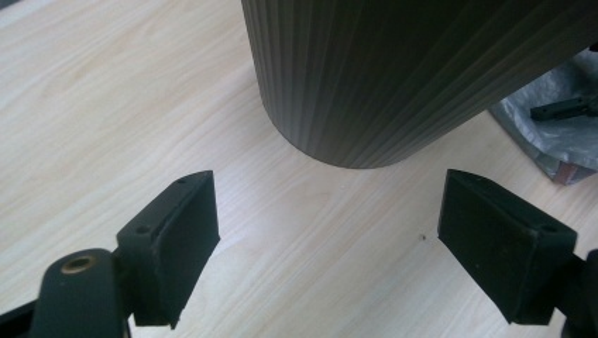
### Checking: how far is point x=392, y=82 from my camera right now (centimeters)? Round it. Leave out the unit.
14

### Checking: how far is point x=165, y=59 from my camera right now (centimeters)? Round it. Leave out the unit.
31

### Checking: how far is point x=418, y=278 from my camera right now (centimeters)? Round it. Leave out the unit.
27

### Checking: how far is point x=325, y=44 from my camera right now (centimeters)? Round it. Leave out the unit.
14

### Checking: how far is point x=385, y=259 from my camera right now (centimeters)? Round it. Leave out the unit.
27

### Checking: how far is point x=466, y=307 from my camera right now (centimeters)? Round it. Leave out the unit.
26

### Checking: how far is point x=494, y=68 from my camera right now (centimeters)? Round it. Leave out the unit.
13

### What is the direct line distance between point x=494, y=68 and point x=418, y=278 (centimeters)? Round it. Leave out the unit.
20

